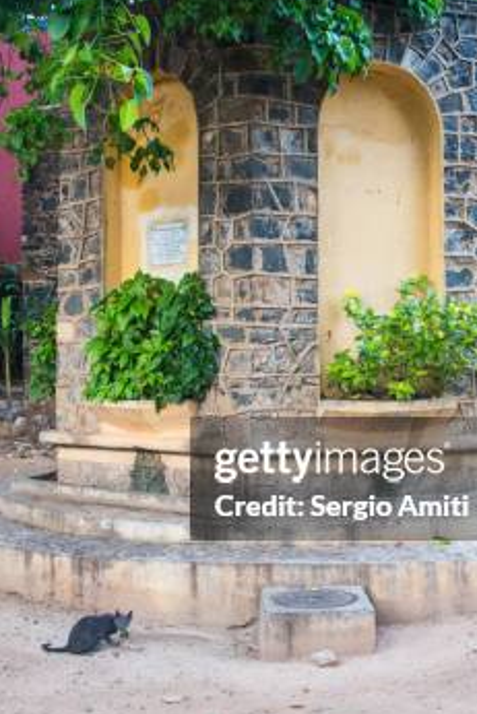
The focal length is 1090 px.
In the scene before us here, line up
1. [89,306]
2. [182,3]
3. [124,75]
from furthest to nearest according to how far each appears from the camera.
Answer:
[89,306], [182,3], [124,75]

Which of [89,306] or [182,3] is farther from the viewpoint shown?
[89,306]

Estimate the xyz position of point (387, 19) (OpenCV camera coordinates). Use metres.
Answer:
(0.90, -2.04, 6.42)

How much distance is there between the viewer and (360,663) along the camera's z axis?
4.73m

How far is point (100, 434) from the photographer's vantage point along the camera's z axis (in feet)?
22.2

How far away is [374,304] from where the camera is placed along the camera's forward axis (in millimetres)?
6610

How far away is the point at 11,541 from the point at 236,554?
4.28 feet

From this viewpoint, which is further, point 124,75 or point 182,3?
point 182,3

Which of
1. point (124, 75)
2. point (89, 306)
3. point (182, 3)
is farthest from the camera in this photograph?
point (89, 306)

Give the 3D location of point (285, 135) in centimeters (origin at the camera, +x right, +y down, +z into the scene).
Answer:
(27, -128, 618)

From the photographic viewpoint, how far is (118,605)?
18.1ft

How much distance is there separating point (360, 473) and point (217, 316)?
1.20 meters

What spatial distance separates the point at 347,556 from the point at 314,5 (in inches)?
112

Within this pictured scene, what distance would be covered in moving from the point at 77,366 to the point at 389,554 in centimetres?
250

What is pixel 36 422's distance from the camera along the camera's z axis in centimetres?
1334

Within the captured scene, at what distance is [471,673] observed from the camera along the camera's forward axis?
4552mm

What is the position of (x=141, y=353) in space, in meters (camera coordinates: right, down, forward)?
(-0.56, -0.02, 6.33)

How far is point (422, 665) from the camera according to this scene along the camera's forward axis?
469 cm

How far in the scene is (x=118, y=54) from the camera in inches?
159

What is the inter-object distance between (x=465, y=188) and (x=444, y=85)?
65 cm

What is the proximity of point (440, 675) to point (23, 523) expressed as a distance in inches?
119

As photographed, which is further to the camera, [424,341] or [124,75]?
[424,341]

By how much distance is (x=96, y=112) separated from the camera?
696 cm
